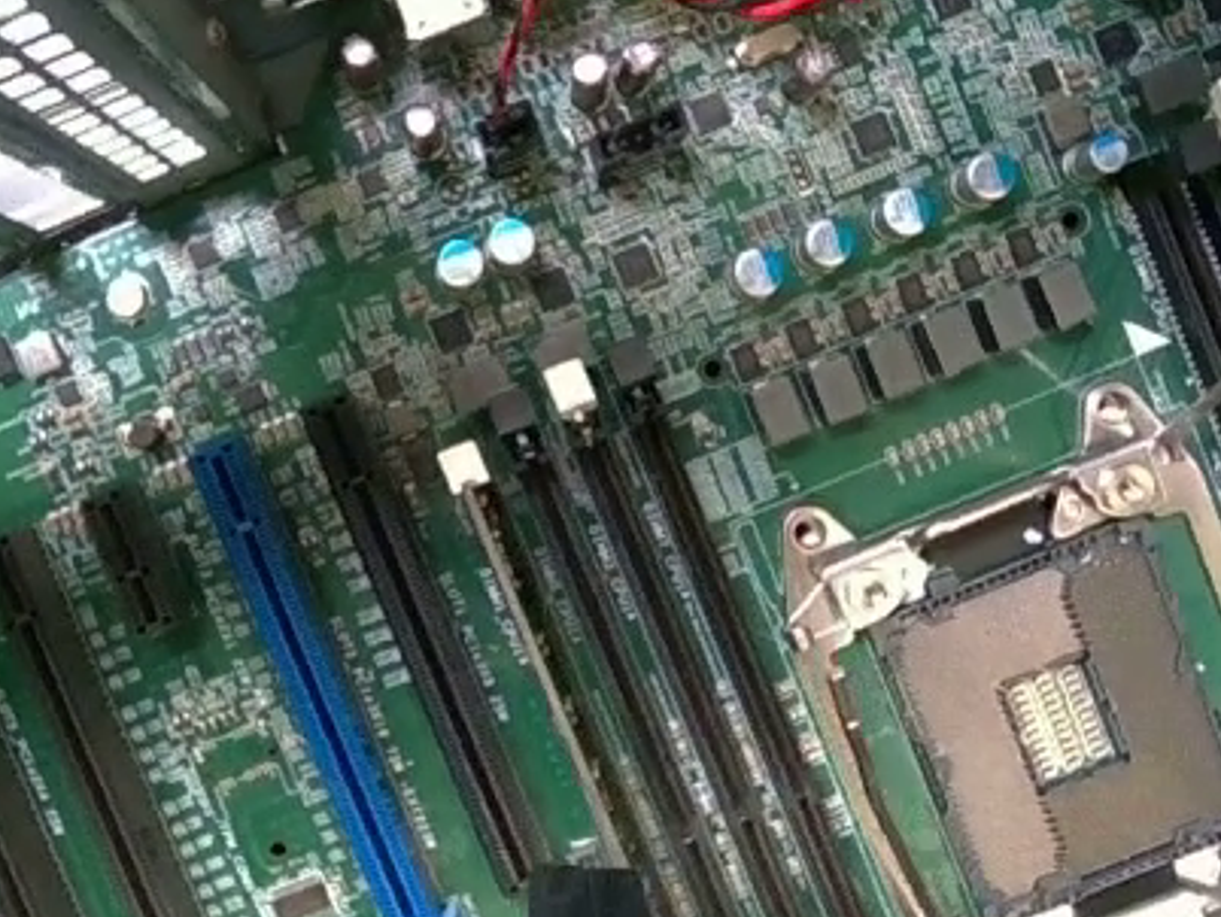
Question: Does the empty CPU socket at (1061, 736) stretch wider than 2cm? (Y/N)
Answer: Y

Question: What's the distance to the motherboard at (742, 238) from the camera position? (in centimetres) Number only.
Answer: 20.6

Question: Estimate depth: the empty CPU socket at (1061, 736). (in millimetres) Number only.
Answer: 208

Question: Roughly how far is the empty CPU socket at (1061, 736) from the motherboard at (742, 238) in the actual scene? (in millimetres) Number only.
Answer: 103

